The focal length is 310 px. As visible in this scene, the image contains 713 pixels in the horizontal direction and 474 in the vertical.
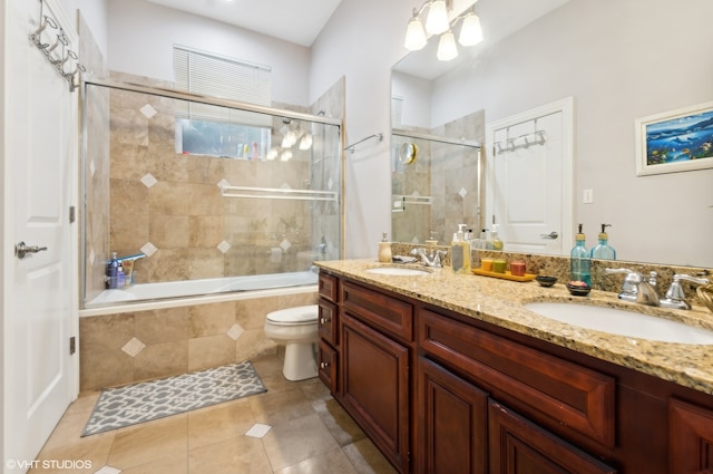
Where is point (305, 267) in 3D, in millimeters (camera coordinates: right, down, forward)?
(-522, 310, 3225)

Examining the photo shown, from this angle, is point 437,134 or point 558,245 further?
point 437,134

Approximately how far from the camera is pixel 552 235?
1.26m

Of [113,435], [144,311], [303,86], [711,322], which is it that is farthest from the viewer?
[303,86]

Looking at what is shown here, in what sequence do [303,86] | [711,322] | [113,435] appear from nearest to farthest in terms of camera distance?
[711,322] < [113,435] < [303,86]

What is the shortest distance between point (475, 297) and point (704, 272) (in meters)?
0.60

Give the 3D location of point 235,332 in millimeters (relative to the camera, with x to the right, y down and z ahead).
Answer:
(-908, 720, 2352)

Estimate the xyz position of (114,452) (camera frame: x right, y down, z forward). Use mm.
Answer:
(-1103, 978, 1425)

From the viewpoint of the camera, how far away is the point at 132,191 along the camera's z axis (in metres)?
2.76

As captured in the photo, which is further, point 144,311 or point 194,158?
point 194,158

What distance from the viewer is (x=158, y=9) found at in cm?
283

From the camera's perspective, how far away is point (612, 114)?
103 cm

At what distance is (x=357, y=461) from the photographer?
4.48 ft

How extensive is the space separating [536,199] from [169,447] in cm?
198

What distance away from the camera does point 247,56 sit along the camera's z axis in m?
3.20

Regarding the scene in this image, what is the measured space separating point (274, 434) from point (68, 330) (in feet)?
4.39

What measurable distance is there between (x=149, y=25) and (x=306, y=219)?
87.2 inches

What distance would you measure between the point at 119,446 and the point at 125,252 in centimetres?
179

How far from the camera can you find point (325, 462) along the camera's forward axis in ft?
4.46

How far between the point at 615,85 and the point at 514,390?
40.2 inches

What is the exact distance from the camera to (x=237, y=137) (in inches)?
124

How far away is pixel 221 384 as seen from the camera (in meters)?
2.03

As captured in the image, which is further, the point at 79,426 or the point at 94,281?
the point at 94,281
